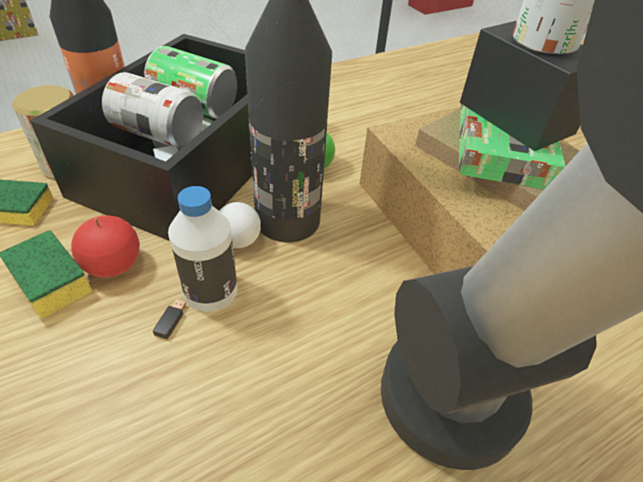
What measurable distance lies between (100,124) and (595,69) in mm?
628

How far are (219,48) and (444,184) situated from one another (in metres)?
0.42

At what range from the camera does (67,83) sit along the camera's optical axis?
219.6 centimetres

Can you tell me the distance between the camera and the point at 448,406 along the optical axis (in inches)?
13.69

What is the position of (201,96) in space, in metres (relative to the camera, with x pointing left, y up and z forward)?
(0.161, 0.194, 0.637)

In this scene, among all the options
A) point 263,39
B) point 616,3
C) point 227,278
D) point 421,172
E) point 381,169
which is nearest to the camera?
point 616,3

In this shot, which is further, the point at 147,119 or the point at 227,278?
the point at 147,119

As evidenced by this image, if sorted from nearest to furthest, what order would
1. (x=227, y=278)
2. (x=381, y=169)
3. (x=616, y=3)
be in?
1. (x=616, y=3)
2. (x=227, y=278)
3. (x=381, y=169)

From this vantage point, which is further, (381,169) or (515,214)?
(381,169)

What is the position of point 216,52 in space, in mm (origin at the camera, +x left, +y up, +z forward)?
(164, 294, 739)

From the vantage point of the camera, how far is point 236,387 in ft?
1.54

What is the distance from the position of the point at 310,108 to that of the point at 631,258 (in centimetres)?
34.3

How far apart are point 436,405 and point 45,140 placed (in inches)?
21.03

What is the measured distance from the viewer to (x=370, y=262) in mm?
596

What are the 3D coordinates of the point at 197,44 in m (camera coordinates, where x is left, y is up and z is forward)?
(0.195, 0.309, 0.745)

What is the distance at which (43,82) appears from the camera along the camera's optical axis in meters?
2.19

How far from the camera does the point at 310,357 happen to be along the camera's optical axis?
49.7 cm

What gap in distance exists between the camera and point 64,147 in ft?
1.86

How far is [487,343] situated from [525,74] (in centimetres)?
30.5

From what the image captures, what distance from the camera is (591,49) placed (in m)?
0.18

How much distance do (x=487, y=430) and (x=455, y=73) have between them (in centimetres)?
77.3

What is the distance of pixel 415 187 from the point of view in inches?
22.51

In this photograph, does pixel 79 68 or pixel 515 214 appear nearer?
pixel 515 214
